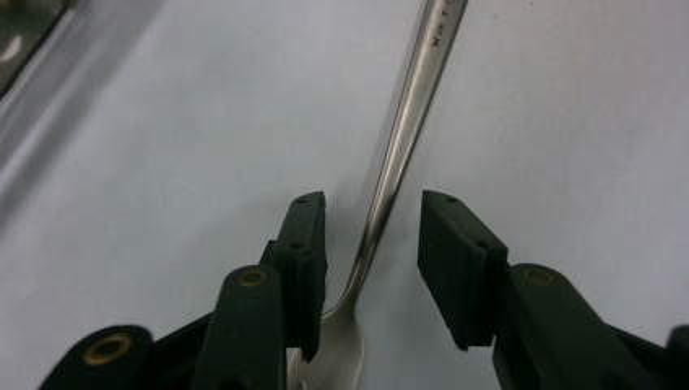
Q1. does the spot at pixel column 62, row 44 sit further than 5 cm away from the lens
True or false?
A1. true

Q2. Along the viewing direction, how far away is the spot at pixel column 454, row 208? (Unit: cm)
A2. around 9 cm

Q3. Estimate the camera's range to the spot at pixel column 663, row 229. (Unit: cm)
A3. around 12 cm

